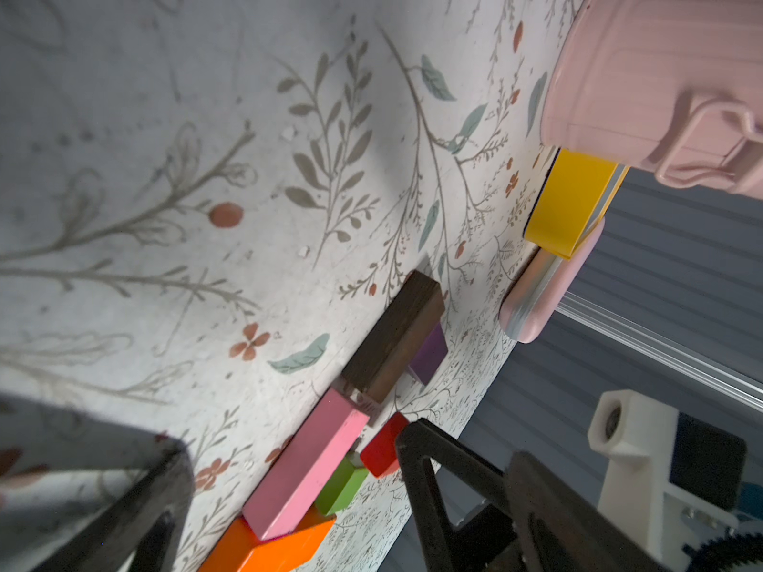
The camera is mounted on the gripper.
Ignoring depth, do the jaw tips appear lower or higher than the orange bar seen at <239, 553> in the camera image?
The jaw tips are higher in the camera image.
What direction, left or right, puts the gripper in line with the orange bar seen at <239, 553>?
Left, I think.
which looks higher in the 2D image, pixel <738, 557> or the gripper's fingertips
The gripper's fingertips are higher in the 2D image.
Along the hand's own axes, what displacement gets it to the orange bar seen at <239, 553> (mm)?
Using the gripper's own axes, the move from the fingertips to the orange bar seen at <239, 553> is 45 millimeters left, 59 millimeters down and 7 millimeters forward.
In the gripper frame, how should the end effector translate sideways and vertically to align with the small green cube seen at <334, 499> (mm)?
Aligning the claw with the small green cube seen at <334, 499> in the gripper's own frame takes 9 millimeters left and 91 millimeters down.
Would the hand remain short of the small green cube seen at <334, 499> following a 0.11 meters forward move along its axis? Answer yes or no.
No.
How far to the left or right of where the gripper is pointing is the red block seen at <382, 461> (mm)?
For the red block seen at <382, 461>: 14 millimeters right.
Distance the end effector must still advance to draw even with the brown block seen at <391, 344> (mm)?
That'd be 57 millimeters.
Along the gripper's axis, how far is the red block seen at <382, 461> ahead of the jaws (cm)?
3.5 centimeters in the pointing direction.
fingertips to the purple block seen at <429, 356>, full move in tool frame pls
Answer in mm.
The fingertips will meet the purple block seen at <429, 356> after a gripper-frame move of 47 millimeters right, 34 millimeters down and 92 millimeters forward.
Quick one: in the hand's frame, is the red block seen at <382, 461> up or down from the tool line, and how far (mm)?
In gripper coordinates, the vertical correction needed to align with the red block seen at <382, 461> is 45 millimeters down.
